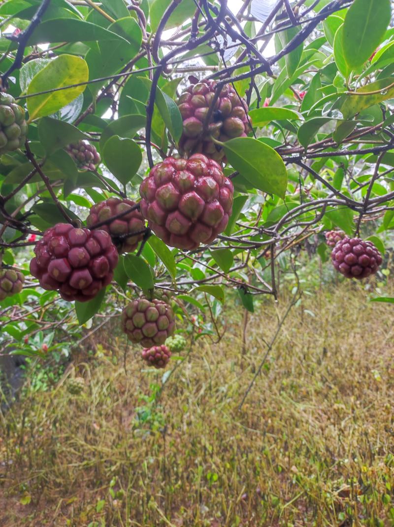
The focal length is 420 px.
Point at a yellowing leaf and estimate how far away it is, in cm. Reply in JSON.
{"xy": [54, 81], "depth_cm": 39.1}
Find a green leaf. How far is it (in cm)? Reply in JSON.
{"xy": [70, 31], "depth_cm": 39.9}
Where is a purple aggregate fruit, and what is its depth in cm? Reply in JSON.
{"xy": [187, 201], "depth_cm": 35.9}
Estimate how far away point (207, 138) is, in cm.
41.5
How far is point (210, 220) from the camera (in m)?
0.366
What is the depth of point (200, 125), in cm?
40.9
